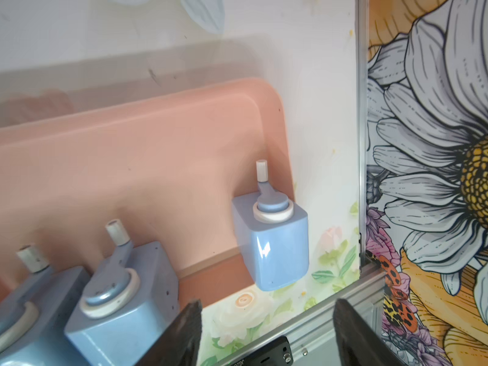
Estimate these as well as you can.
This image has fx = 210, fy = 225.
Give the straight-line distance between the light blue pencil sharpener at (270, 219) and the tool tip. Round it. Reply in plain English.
The light blue pencil sharpener at (270, 219) is located 8 cm from the end effector's fingertips.

